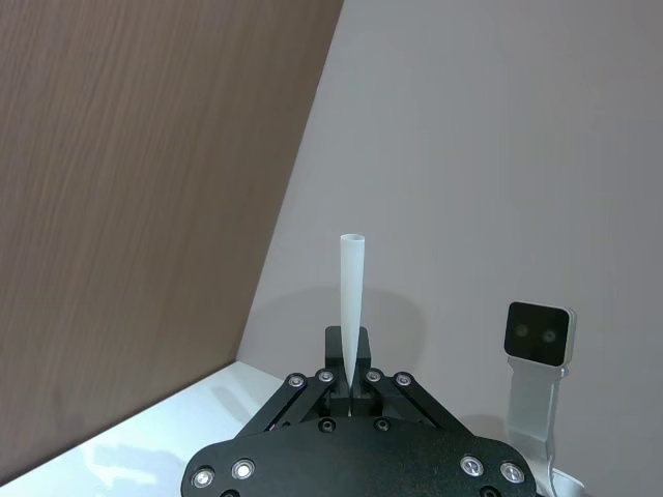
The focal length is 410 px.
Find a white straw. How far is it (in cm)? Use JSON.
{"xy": [350, 242], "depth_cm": 15.0}
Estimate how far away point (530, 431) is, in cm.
29.9
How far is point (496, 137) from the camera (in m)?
0.677
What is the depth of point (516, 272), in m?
0.680
